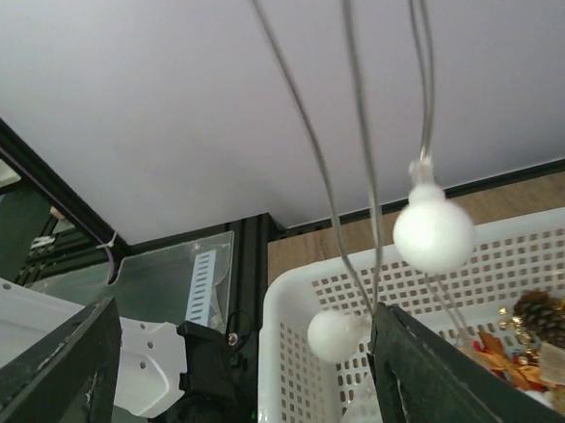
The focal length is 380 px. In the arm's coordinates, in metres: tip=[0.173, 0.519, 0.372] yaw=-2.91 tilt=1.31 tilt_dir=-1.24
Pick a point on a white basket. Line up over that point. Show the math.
White basket: pixel (519, 258)
Going straight down, the gripper lands: below the image
Gap right in the image ≈ 0.164 m
Gap up in the image ≈ 0.183 m
Image right, in the arm's axes = (cos(yaw), sin(yaw)) = (cos(-2.91), sin(-2.91)) = (-0.973, -0.230)
Image up, in the arm's axes = (-sin(yaw), cos(yaw)) = (0.230, -0.973)
Move = gap right * image right + gap up * image up = 0.164 * (-0.973, -0.230) + 0.183 * (0.230, -0.973) = (-0.117, -0.216) m
Goal = tip + move = (0.173, 0.519) + (-0.117, -0.216) = (0.056, 0.303) m
Length of the move = sqrt((-0.117)^2 + (-0.216)^2) = 0.246 m
Lined up to begin with (within 0.02 m)? 0.246 >= 0.02, so no
